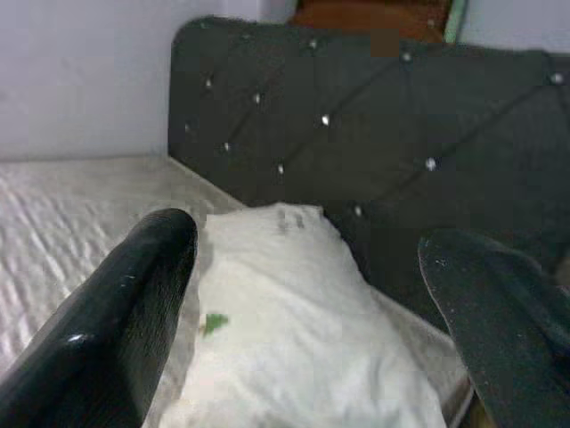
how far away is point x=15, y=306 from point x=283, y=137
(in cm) 71.1 centimetres
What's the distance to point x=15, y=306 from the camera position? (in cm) 63.1 centimetres
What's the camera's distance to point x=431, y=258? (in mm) 97 millimetres
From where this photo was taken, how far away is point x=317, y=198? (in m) 0.959 metres
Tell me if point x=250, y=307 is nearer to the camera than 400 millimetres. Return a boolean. false
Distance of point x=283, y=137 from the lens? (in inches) 39.9 inches
